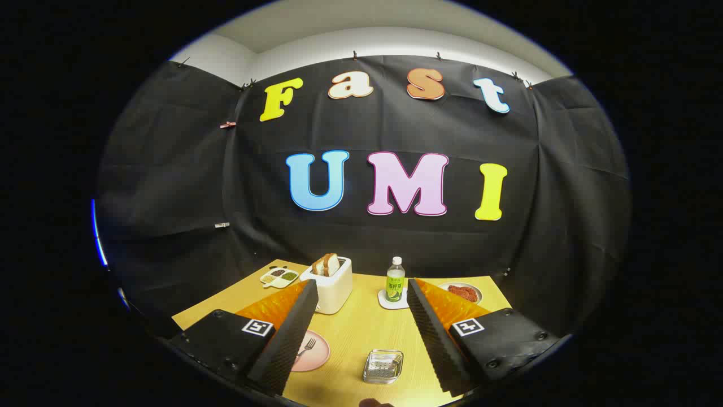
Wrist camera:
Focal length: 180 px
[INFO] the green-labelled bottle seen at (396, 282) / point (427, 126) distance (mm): 730
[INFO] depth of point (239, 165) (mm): 912
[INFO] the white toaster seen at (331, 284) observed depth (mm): 502
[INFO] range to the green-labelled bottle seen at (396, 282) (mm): 560
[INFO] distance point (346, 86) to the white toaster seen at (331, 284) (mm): 993
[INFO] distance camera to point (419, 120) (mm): 707
